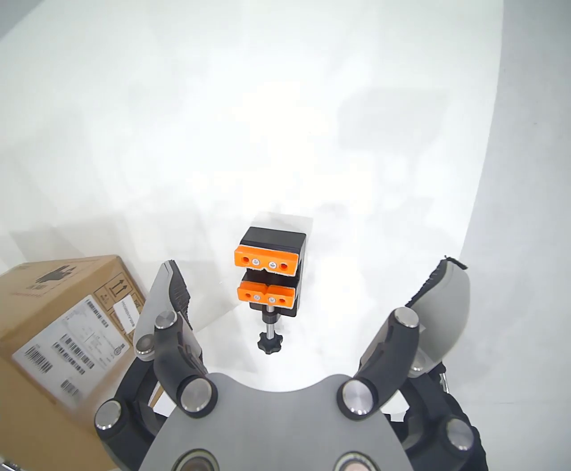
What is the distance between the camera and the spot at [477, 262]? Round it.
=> Roughly 0.79 m
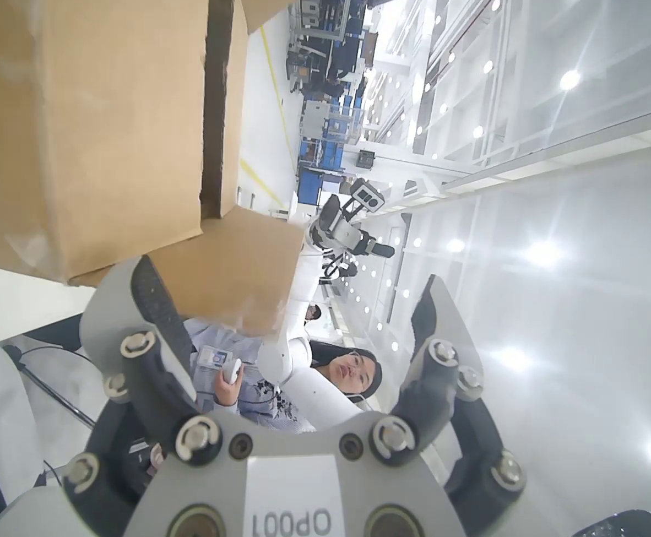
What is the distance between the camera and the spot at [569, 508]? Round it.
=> Roughly 3.54 m
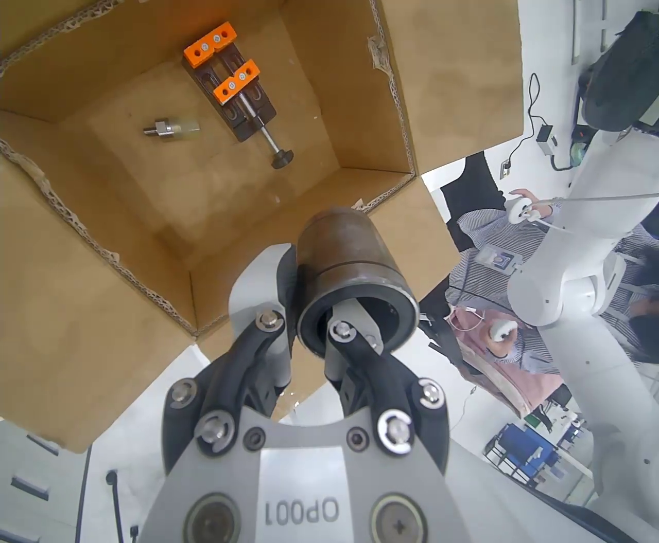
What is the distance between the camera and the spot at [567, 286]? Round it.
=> Roughly 0.35 m
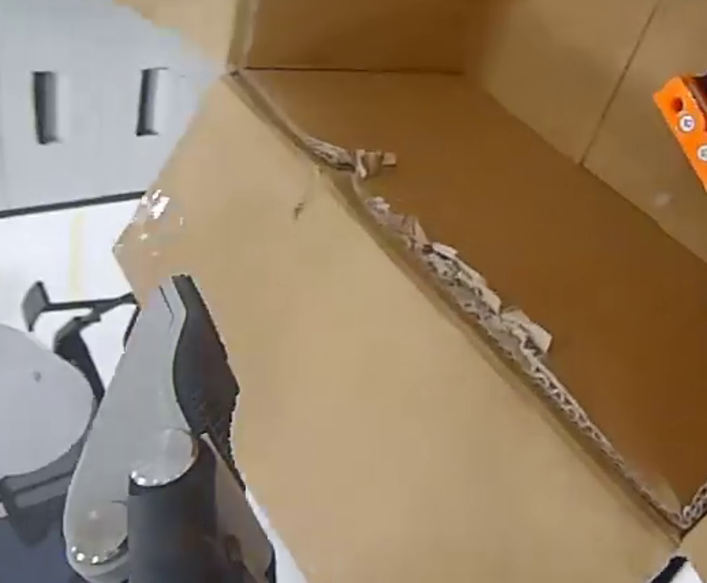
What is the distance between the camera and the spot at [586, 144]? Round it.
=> Roughly 0.36 m
